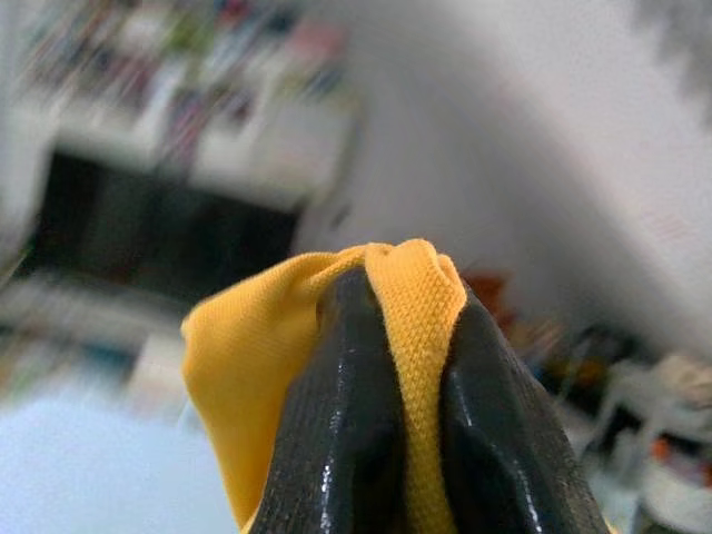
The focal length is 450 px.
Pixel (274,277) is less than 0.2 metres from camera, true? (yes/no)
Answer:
yes
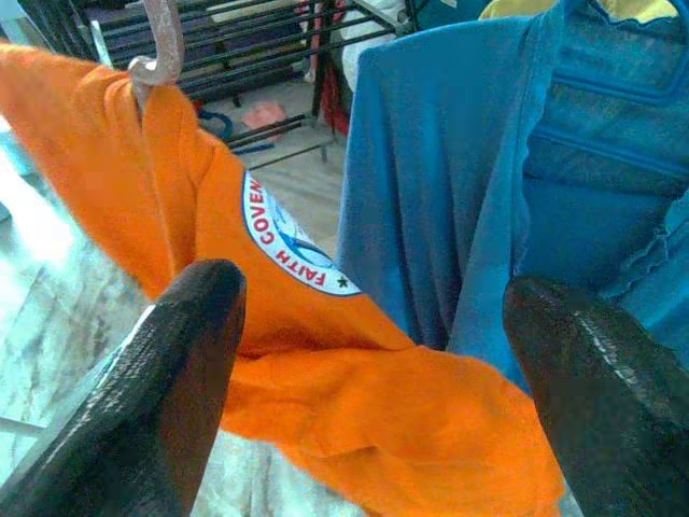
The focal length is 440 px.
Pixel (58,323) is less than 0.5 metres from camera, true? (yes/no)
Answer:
no
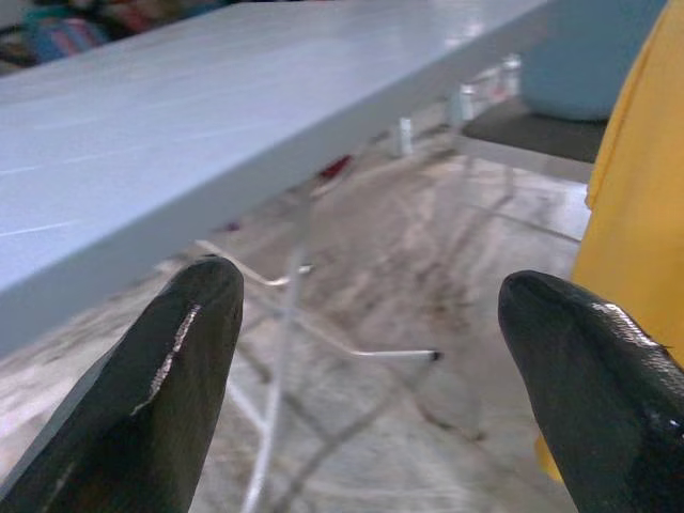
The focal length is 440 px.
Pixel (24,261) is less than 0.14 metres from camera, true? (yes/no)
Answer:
no
